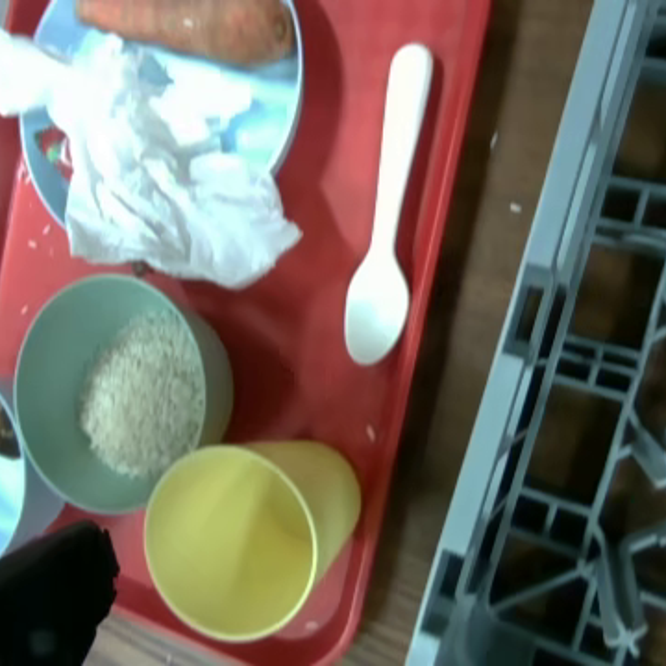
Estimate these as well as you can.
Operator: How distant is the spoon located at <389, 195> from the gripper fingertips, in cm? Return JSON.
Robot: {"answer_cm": 22.5}
